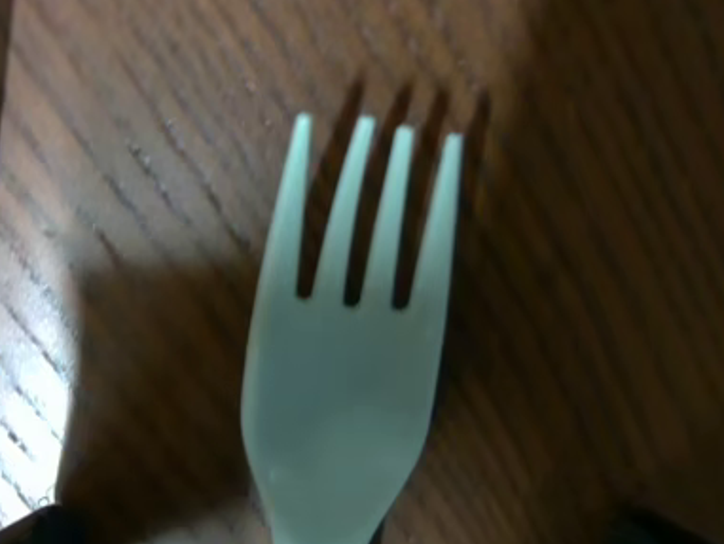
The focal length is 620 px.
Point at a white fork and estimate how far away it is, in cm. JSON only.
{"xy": [342, 359], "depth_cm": 8.1}
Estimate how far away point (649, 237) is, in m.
0.080
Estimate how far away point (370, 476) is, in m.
0.086
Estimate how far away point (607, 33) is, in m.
0.073
